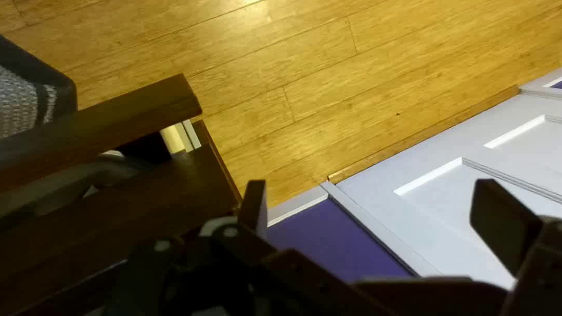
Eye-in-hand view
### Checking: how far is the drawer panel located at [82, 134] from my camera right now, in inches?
11.1

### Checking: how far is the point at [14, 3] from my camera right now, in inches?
39.8

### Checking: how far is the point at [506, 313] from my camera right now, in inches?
2.9

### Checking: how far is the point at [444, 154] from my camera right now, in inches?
56.8

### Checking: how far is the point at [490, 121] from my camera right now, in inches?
60.4

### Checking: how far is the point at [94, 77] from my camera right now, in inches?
44.1

